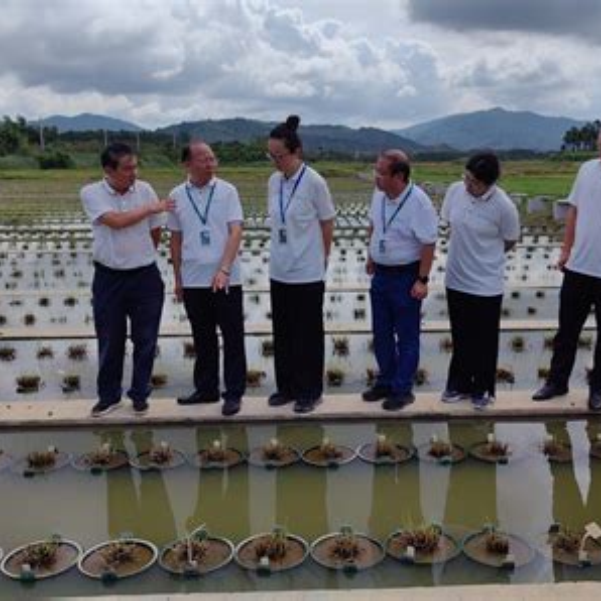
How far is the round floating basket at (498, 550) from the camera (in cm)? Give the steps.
Edge pixels: (466, 537), (529, 561)
Physical span ~ 30.2 cm
Span in pixels = sqrt((529 - 466)**2 + (561 - 537)**2) = 67 px
Focal length ~ 820 px
Depth = focal length * physical span / span in pixels = 820 * 30.2 / 67 = 369.6 cm
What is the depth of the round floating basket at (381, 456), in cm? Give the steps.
Edge pixels: (357, 453), (415, 454)
Physical span ~ 34.2 cm
Span in pixels = sqrt((415 - 357)**2 + (454 - 453)**2) = 58 px
Depth = focal length * physical span / span in pixels = 820 * 34.2 / 58 = 483.5 cm
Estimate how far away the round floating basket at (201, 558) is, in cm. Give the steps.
Edge pixels: (158, 562), (233, 551)
Physical span ~ 34.0 cm
Span in pixels = sqrt((233 - 158)**2 + (562 - 551)**2) = 76 px
Depth = focal length * physical span / span in pixels = 820 * 34.0 / 76 = 366.8 cm
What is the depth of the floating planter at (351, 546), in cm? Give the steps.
Edge pixels: (310, 545), (385, 554)
Physical span ~ 33.5 cm
Span in pixels = sqrt((385 - 310)**2 + (554 - 545)**2) = 76 px
Depth = focal length * physical span / span in pixels = 820 * 33.5 / 76 = 361.4 cm
